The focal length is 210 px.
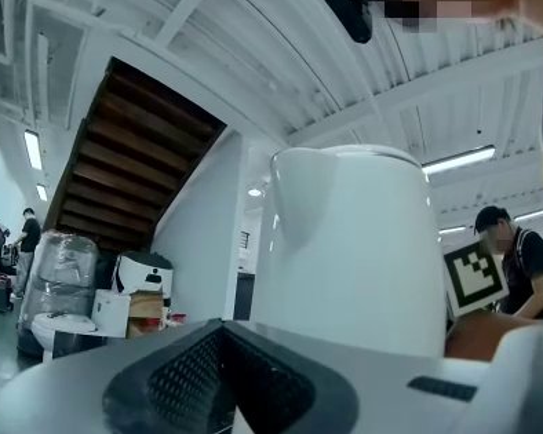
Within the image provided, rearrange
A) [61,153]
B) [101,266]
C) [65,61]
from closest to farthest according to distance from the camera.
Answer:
[65,61] < [101,266] < [61,153]

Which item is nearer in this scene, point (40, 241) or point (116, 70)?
point (40, 241)

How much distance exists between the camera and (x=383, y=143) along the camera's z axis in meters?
2.48

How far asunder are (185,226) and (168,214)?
0.64m

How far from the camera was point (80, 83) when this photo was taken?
1.21 m

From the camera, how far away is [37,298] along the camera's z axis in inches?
36.65

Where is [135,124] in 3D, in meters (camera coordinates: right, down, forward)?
(-1.323, -0.950, 1.689)

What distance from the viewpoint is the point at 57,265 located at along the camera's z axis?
1.11 m

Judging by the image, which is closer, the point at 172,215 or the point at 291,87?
the point at 291,87

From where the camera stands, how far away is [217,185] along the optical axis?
6.841 ft

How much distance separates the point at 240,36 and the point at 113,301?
7.465ft

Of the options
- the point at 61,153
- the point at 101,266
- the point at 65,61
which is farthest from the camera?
the point at 61,153

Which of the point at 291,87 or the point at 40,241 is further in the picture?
the point at 291,87

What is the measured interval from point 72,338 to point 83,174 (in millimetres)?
1890

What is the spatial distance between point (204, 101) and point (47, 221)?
2481 mm

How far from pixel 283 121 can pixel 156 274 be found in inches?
82.76

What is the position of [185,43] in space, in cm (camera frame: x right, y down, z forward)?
(-63.6, -145.5, 131.6)

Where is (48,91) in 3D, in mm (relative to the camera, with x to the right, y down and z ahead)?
(-2197, -1341, 1165)

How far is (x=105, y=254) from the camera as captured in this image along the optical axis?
2206 millimetres

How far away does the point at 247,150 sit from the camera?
2075 millimetres

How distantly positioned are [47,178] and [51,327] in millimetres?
4341

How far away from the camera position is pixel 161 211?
2.47 m

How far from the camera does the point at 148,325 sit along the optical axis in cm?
135.5
